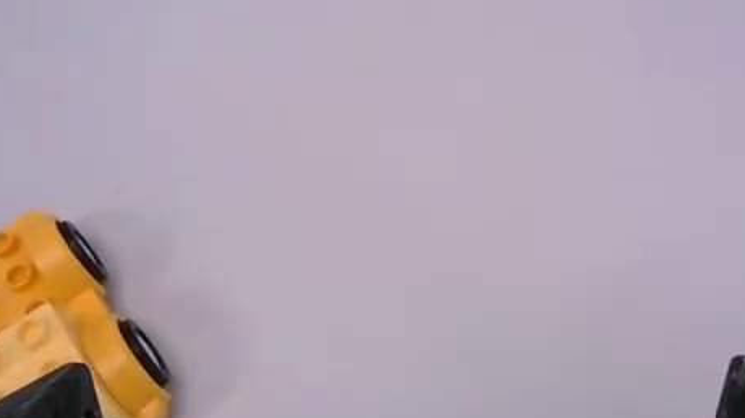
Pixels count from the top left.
### If objects in the photo were listed from top to bottom, which of the paler yellow block at pixel [21, 355] or the car at pixel [5, 282] would come later?
the paler yellow block

### Which half of the photo should I crop off to remove the car at pixel [5, 282], left or right?
left

